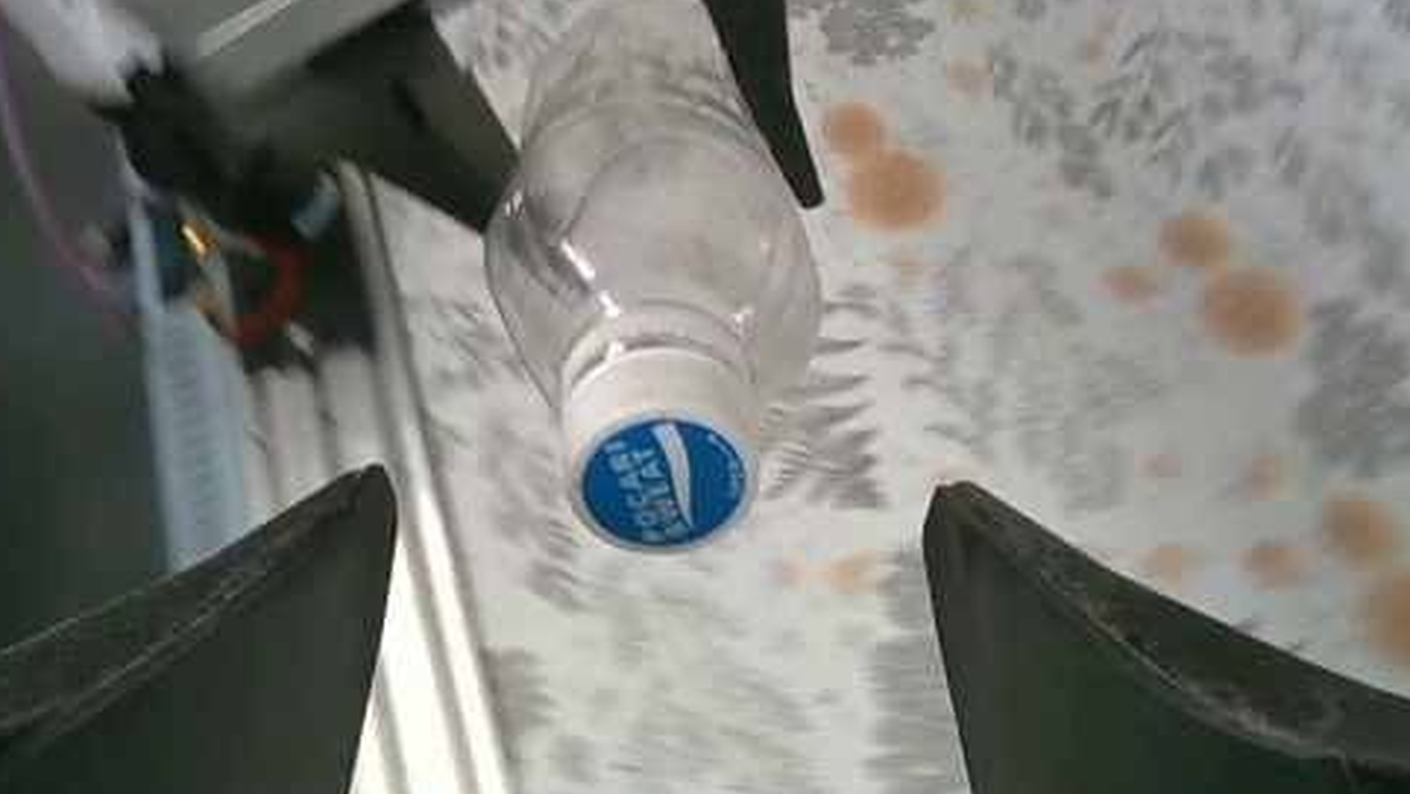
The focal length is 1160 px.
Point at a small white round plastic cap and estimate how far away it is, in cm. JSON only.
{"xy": [655, 420], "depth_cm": 16.5}
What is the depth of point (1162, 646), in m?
0.091
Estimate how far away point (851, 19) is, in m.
0.623
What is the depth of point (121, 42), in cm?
46.6
